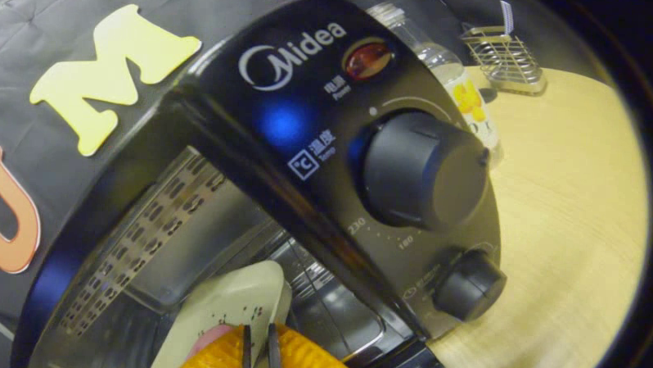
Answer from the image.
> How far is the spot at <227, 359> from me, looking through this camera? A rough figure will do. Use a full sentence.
The photo places the spot at <227, 359> at a depth of 77 mm.
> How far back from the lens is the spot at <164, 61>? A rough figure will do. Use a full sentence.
Seen from the camera, the spot at <164, 61> lies at a depth of 366 mm.
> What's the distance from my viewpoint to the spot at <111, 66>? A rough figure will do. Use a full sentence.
The spot at <111, 66> appears at a camera distance of 330 mm.
